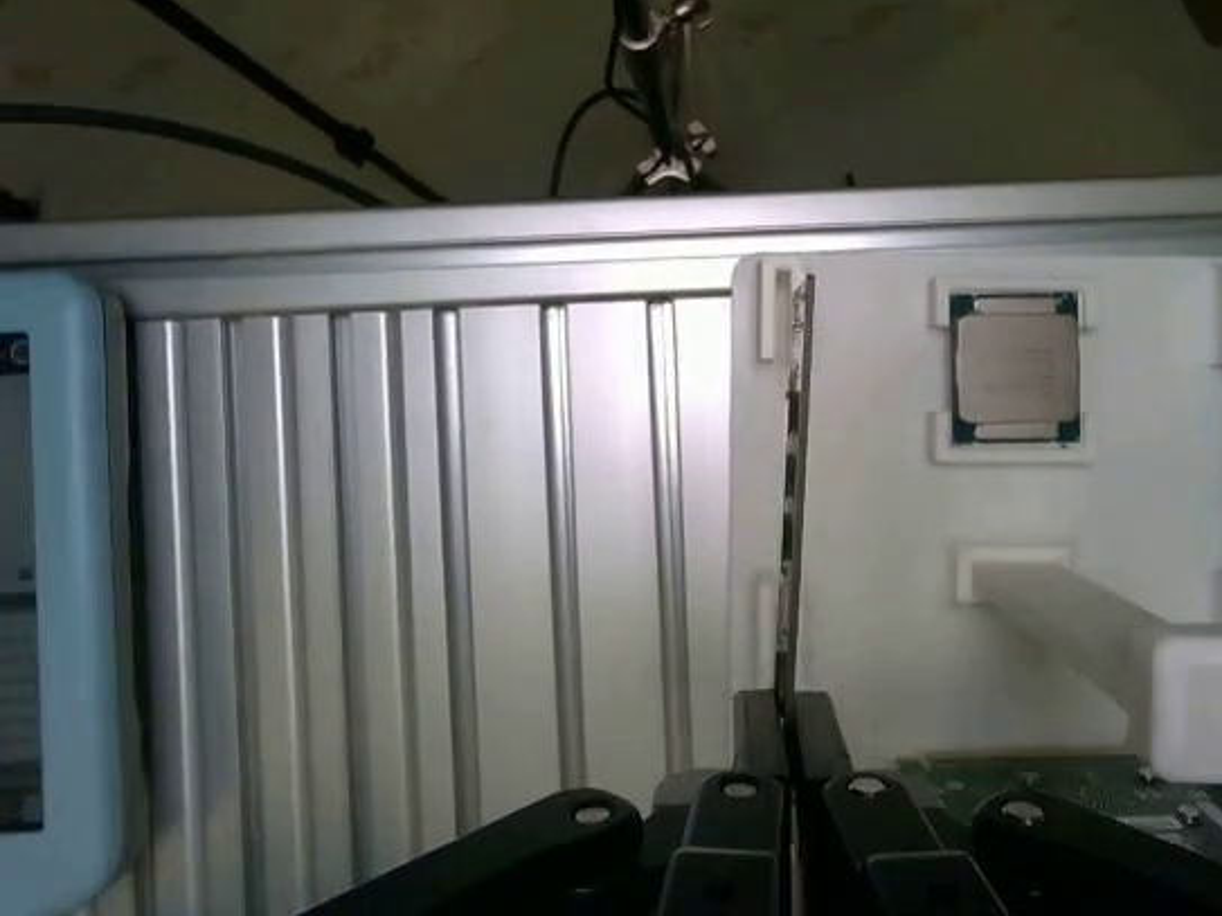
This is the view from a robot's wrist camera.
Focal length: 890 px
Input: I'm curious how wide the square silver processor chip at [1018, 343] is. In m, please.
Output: 0.043 m.
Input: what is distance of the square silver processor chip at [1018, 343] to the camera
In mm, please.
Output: 306 mm.
